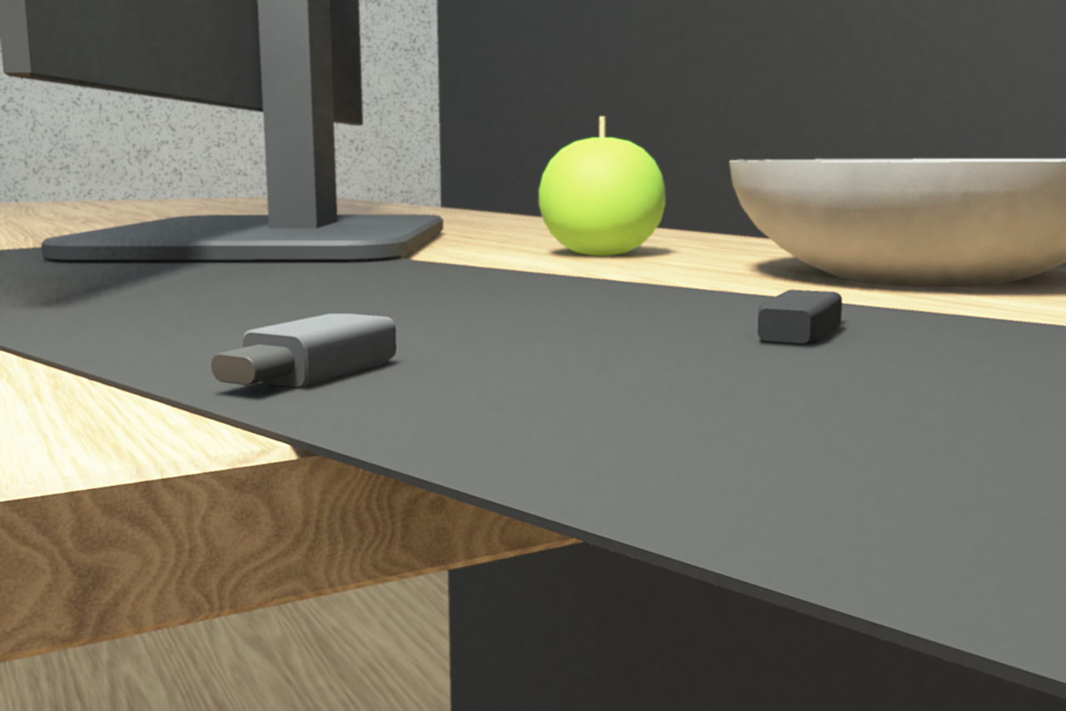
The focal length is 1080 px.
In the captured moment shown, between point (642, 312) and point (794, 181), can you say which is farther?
point (794, 181)

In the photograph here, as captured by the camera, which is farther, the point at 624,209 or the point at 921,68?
the point at 921,68

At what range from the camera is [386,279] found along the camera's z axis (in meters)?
0.420

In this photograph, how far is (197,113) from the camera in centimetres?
247.8

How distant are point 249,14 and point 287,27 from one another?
20 millimetres

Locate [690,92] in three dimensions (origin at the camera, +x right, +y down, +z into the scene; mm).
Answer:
(139, -232, 954)

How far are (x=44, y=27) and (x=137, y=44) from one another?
2.86 inches

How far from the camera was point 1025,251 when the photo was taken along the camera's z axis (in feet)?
1.228

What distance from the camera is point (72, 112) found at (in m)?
2.405

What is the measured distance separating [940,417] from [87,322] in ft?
0.773

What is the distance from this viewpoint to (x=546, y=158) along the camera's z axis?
1.182 metres

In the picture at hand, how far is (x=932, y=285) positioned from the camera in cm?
40.3

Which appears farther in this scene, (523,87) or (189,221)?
(523,87)

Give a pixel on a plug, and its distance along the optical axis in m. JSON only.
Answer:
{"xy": [308, 350], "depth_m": 0.221}

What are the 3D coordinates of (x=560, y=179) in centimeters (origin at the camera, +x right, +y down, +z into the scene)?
(1.3, -8.2, 50.5)

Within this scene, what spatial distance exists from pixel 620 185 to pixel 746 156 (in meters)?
0.432

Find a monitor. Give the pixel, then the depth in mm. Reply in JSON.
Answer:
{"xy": [231, 72], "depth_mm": 503}

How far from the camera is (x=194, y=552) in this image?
0.178m

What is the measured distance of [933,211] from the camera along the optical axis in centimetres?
36.2
